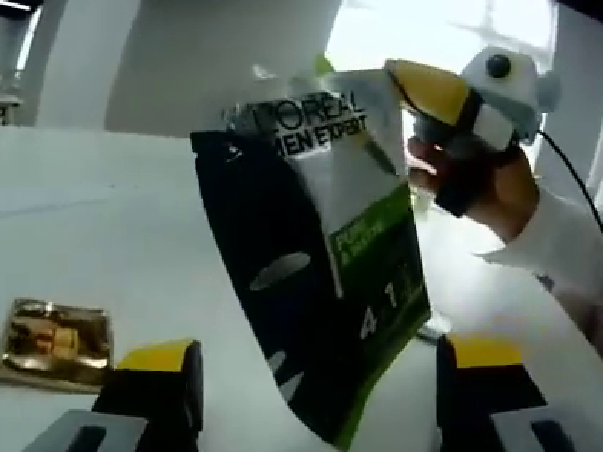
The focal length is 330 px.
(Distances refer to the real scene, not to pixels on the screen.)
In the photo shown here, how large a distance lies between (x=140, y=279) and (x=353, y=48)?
2.527 meters

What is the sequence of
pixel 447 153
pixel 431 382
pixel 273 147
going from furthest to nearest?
pixel 447 153 > pixel 431 382 > pixel 273 147

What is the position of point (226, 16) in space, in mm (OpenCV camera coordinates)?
(-701, -1871, 2441)

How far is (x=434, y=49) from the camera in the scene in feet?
6.687

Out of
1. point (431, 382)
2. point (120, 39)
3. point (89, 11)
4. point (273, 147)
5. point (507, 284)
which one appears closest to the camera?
point (273, 147)

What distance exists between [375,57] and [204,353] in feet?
8.269

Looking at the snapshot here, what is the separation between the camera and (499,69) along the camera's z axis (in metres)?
0.198

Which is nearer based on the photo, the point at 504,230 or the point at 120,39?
the point at 504,230

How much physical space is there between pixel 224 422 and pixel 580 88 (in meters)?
2.827

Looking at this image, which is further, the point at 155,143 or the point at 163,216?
the point at 155,143

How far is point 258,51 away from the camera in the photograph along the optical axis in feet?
7.894

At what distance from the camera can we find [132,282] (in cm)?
20.2

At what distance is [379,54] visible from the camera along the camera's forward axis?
2.186 meters

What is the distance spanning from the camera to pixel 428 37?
203.1cm

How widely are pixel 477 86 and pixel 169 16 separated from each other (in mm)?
3490

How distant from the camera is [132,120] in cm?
294.7

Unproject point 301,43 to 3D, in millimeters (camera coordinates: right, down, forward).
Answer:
(-9, -1434, 2290)

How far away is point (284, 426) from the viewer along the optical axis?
0.129 metres

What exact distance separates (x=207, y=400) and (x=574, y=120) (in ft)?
8.930

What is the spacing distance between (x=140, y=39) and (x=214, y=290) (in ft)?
12.081

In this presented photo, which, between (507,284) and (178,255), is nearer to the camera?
(178,255)

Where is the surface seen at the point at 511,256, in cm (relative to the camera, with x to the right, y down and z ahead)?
(20.1, 3.4, 26.7)

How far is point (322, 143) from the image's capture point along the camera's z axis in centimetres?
12.4
